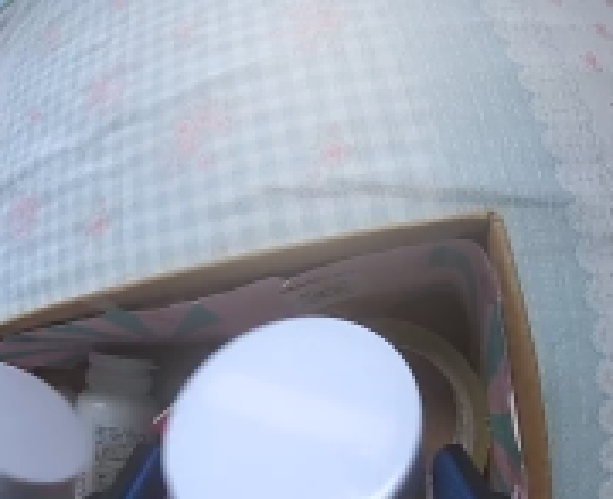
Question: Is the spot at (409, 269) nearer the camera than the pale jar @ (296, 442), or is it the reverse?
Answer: That would be the pale jar @ (296, 442).

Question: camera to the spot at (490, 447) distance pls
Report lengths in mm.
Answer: Roughly 145 mm from the viewpoint.

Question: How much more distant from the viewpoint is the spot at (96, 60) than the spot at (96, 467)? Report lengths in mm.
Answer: That's about 129 mm.

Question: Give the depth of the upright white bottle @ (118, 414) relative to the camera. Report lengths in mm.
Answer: Roughly 187 mm.

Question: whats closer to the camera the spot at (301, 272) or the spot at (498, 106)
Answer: The spot at (301, 272), I think.

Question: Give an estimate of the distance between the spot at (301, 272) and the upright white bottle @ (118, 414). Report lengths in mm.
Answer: Looks like 131 mm.

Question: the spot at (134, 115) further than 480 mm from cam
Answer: nope

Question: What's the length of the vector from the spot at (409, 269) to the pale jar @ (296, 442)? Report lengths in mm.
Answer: They're about 78 mm apart.

